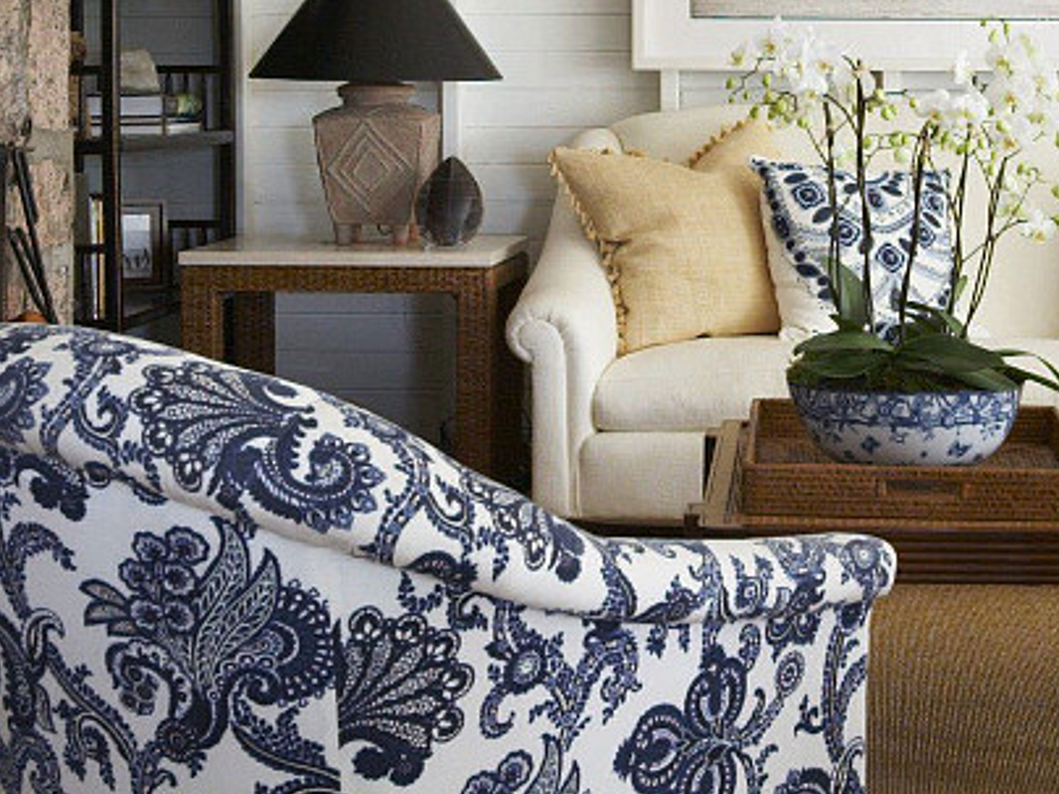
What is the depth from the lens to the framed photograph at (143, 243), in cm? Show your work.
Edge pixels: (143, 204), (143, 283)
Actual size across the line of sight ≈ 18.7 cm
Size in the image = 283 − 204 = 79 px
Focal length ≈ 2050 px
Depth = focal length × actual size / size in the image = 2050 × 18.7 / 79 = 485.3 cm
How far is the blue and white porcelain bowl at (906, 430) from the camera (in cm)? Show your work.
Edge pixels: (793, 405), (1019, 411)
Actual size across the line of sight ≈ 33.3 cm
Size in the image = √((1019 − 793)² + (411 − 405)²) = 226 px
Depth = focal length × actual size / size in the image = 2050 × 33.3 / 226 = 302.1 cm
